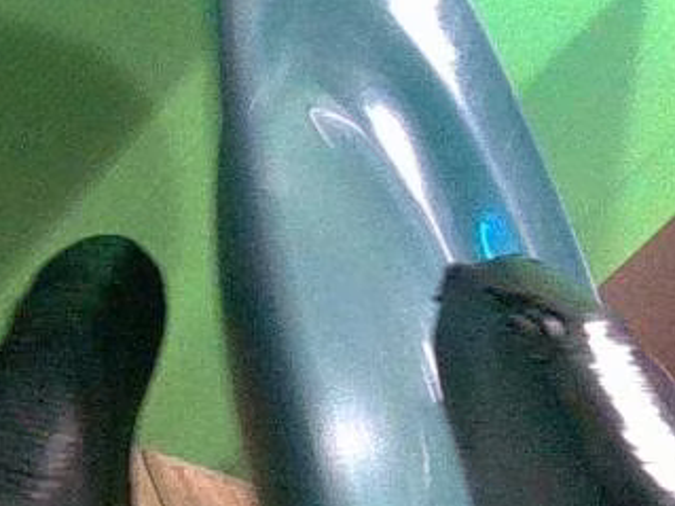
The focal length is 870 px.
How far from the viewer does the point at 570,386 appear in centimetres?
7.2

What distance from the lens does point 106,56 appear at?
295 mm

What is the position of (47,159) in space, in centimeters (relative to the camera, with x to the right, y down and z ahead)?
(-10.7, -3.4, 30.8)

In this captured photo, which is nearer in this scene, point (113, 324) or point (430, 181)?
point (113, 324)

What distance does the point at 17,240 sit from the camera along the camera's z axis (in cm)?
32.3

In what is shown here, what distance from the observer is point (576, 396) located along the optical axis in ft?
0.23

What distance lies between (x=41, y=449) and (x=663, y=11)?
481 millimetres

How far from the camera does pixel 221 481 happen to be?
19.56 inches

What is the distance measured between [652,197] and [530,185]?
37.3 cm

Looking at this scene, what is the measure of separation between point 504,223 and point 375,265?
0.08 metres

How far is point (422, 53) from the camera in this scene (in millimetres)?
233

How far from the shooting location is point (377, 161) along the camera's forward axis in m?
0.21

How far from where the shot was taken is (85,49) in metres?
0.29

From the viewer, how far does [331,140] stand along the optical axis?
0.19m

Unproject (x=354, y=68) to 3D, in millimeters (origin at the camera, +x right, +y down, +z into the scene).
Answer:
(4, -45, 212)

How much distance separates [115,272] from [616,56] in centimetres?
44.4

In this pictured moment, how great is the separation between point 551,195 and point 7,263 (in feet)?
0.67

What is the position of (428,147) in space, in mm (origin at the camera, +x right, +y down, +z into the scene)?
(23, -28, 232)
